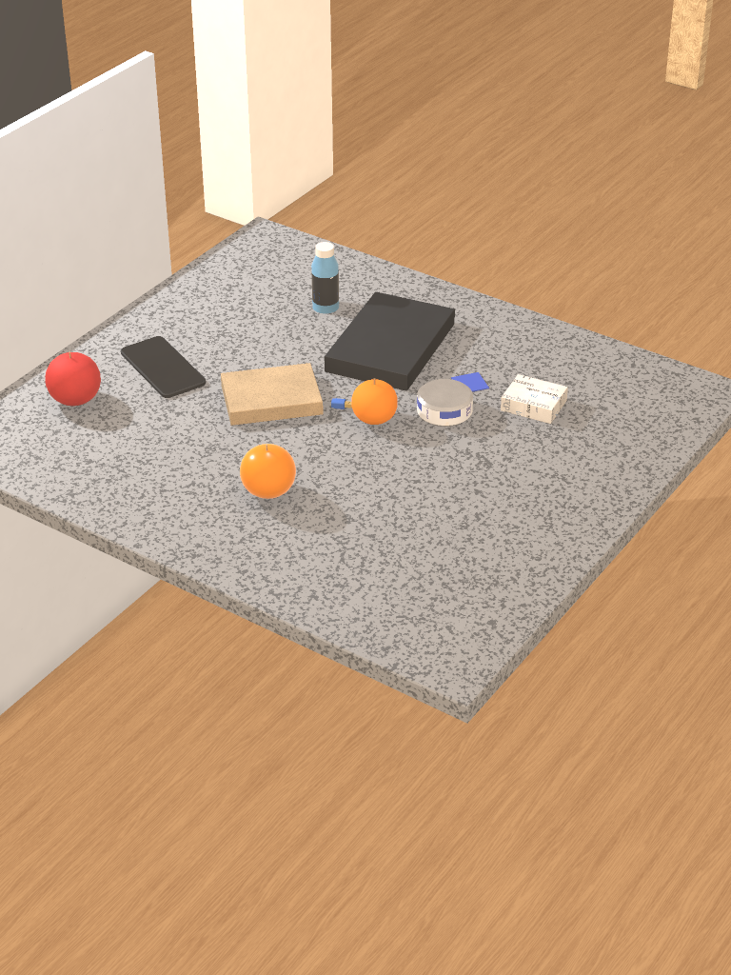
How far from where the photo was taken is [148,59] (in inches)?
126.15

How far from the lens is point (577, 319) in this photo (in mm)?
4636

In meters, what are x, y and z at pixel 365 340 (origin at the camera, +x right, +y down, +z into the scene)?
(0.001, -0.233, 2.874)

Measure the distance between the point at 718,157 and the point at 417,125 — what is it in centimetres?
90.7

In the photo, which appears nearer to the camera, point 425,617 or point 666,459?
point 425,617

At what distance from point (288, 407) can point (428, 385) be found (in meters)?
0.216

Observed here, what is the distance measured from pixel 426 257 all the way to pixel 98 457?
2.344 meters

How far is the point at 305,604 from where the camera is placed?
7.943ft

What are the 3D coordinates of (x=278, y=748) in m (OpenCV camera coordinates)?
(-0.165, 0.496, 3.442)

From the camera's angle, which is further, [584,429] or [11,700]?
[11,700]

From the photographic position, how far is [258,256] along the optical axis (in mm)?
3141

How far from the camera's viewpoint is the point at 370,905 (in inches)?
123.78

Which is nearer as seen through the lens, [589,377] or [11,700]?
[589,377]

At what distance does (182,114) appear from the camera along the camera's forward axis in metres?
5.571

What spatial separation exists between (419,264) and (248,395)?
2.166 m

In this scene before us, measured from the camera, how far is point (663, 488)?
103.03 inches

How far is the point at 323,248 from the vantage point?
2.936m

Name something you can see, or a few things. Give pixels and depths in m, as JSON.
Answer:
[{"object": "can", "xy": [444, 402], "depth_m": 2.730}, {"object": "box", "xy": [389, 340], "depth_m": 2.873}]
